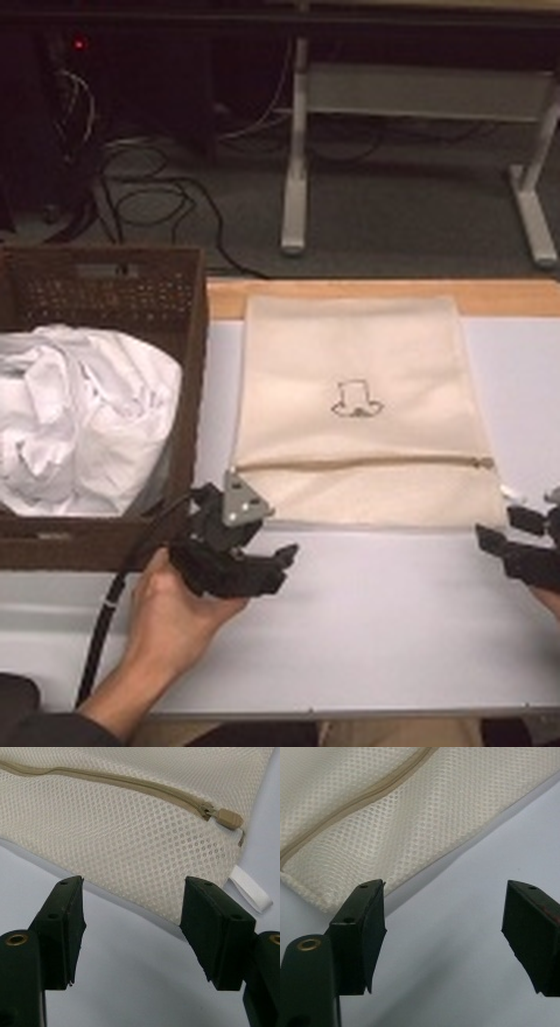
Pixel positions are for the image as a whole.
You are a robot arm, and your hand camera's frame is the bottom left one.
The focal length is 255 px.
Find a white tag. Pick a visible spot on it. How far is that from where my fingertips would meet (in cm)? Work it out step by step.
Where the fingertips would meet: pixel (131, 901), depth ≈ 11.2 cm
White tag: pixel (250, 889), depth ≈ 16.3 cm
Ahead = object depth - fingertip depth = 16.3 - 11.2 = 5.1 cm
Right of the fingertips ≈ 8.1 cm
Down from the fingertips ≈ -0.4 cm
Total distance = √(ahead² + right² + down²) = √(5.1² + 8.1² + (-0.4)²) = 9.6 cm
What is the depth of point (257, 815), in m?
0.196
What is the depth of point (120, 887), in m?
0.161
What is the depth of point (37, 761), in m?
0.222
